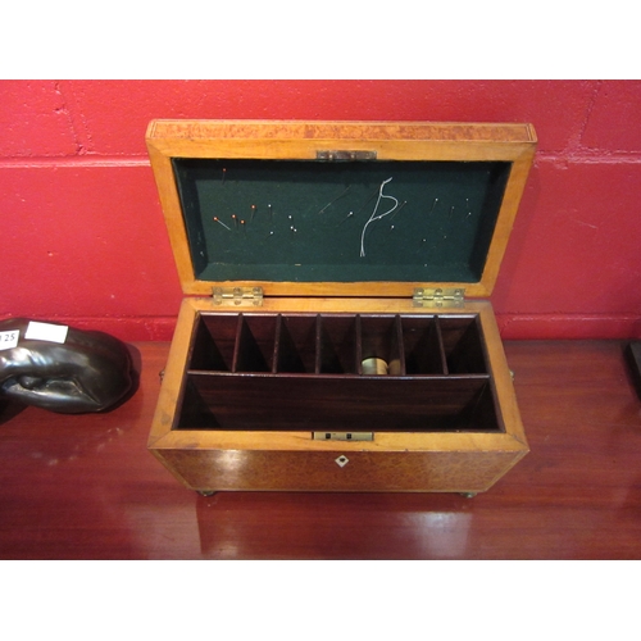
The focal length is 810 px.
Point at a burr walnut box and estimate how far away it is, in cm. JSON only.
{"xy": [339, 305], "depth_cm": 69.2}
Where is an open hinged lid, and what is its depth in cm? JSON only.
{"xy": [339, 205], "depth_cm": 65.2}
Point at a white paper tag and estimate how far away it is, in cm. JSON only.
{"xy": [46, 332], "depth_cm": 70.4}
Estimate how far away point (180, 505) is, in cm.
69.4
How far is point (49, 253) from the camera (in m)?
0.733
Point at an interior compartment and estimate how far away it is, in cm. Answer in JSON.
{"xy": [339, 374], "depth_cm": 65.4}
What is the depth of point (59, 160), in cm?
66.6
